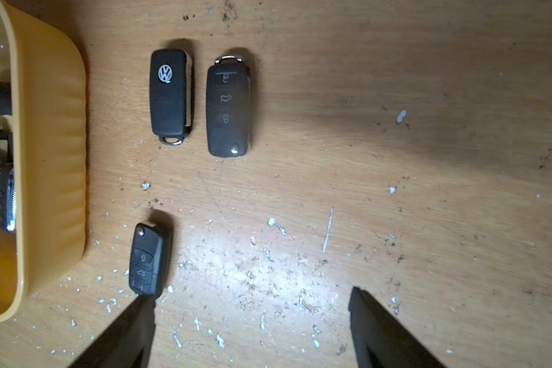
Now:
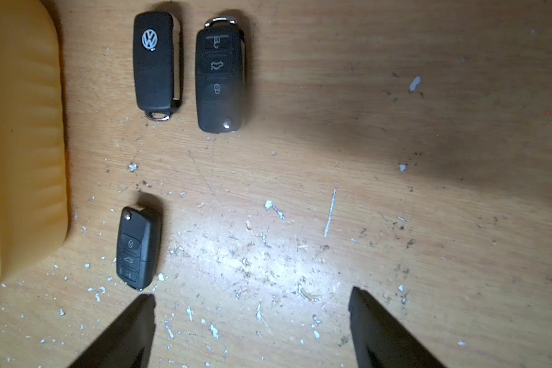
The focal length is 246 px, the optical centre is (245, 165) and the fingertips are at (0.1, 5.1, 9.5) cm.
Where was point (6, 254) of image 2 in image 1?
[33, 271]
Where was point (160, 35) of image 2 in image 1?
[175, 69]
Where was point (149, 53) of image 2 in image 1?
[165, 85]
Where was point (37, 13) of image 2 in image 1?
[72, 55]
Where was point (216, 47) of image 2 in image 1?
[225, 82]
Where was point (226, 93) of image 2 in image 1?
[234, 122]
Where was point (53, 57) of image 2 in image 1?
[81, 91]
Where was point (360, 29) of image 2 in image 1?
[352, 68]
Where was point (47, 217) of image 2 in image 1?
[71, 235]
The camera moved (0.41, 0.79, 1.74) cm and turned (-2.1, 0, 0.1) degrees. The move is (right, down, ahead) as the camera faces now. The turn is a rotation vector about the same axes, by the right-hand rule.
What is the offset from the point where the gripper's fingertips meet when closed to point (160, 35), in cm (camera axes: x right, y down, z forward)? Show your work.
Same point in image 1: (175, 69)
Lens distortion: small
With the camera's turn undone = (175, 69) rotated by (2.1, 0, -0.1) degrees = (174, 59)
Disparity in y = 59 - 35 = 24 px
Pixels from centre = 59 - 165 = -106 px
Depth = (focal length * move down - pixels from centre * move ahead) / disparity = (246 * 0.79 - (-106) * 1.74) / 24 = (194.34 - (-184.44)) / 24 = 378.78 / 24 = 15.8 cm
Right of the camera ~ -5.5 cm
Down from the camera ~ -7.8 cm
Offset = (right, down, depth) - fingertips = (-5.5, -7.8, 15.8) - (0.1, 5.1, 9.5) = (-5.6, -12.9, 6.3) cm
Would closing now pinch that exact spot? no
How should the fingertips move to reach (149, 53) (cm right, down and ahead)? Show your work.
Same point in image 1: (165, 85)
Lens distortion: small
With the camera's turn undone = (165, 85) rotated by (2.1, 0, -0.1) degrees = (164, 75)
Disparity in y = 75 - 53 = 22 px
Pixels from centre = 75 - 165 = -90 px
Depth = (focal length * move down - pixels from centre * move ahead) / disparity = (246 * 0.79 - (-90) * 1.74) / 22 = (194.34 - (-156.6)) / 22 = 350.94 / 22 = 16.0 cm
Right of the camera ~ -6.3 cm
Down from the camera ~ -6.8 cm
Offset = (right, down, depth) - fingertips = (-6.3, -6.8, 16.0) - (0.1, 5.1, 9.5) = (-6.4, -11.9, 6.5) cm
Would closing now pinch that exact spot? no
